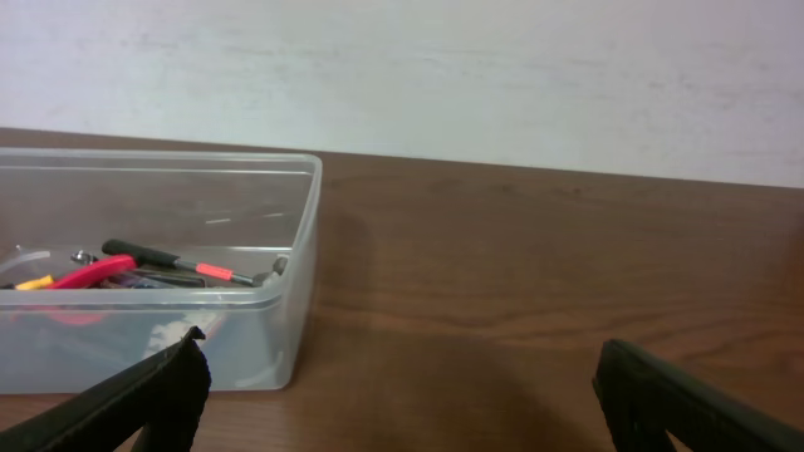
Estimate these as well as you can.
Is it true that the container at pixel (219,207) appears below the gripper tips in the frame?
no
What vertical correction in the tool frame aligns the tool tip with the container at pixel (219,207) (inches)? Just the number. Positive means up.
-2.7
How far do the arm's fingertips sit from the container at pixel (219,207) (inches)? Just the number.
12.8
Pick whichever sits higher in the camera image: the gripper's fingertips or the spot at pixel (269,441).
the gripper's fingertips
